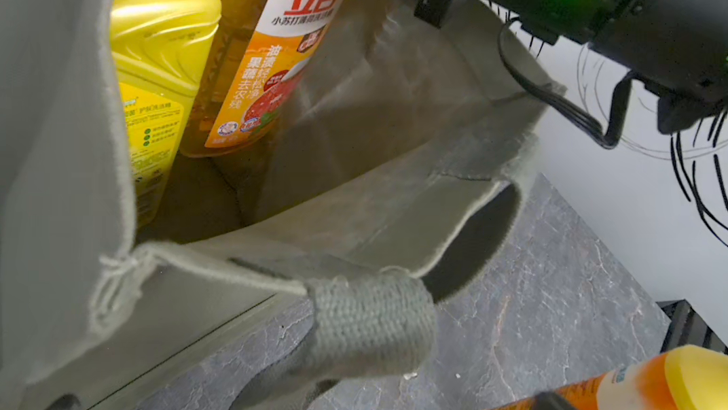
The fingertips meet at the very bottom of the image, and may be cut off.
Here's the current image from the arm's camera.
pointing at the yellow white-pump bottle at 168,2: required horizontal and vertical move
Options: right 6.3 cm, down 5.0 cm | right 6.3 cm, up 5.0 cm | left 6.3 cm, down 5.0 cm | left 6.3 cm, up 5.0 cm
left 6.3 cm, up 5.0 cm

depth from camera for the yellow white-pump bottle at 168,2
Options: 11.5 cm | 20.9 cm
20.9 cm

